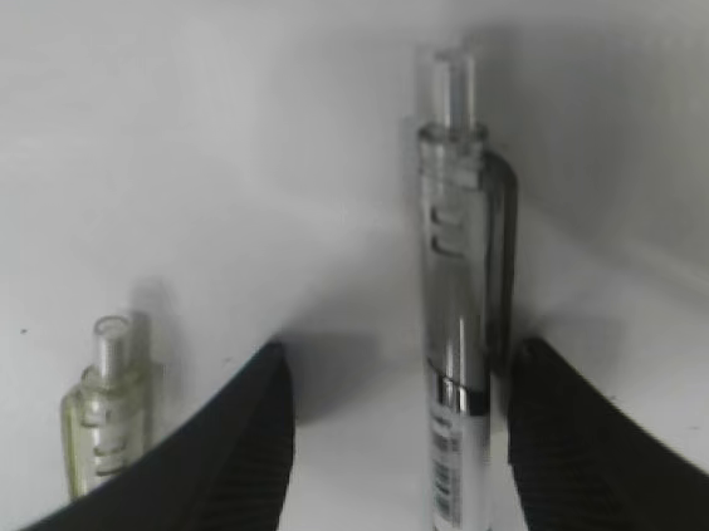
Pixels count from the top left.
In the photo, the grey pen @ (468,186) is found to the right of the gripper.
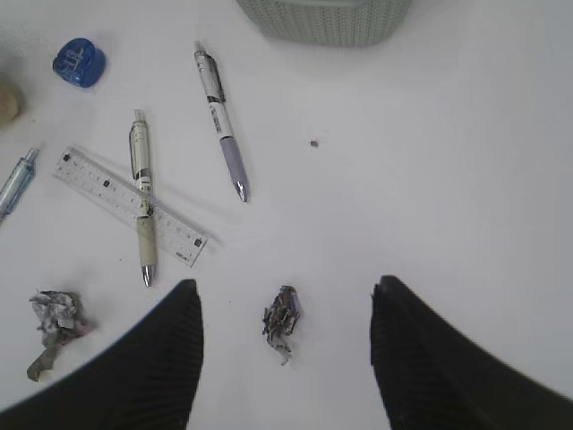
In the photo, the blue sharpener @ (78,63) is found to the left of the gripper.
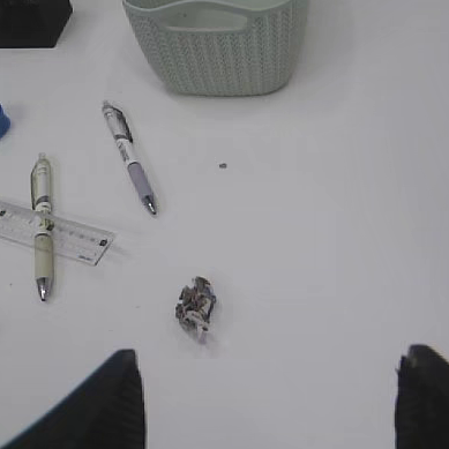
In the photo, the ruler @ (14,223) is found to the left of the gripper.
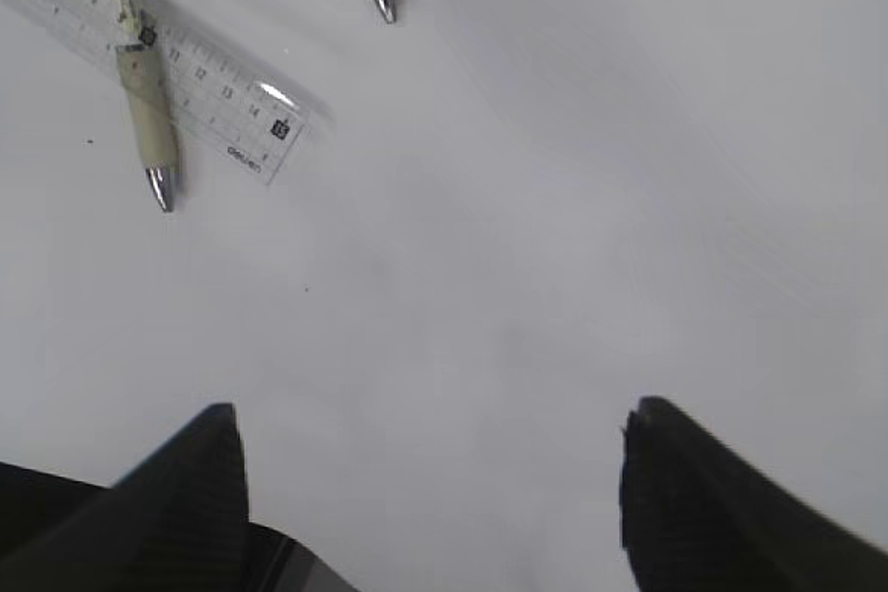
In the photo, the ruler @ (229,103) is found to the left of the gripper.
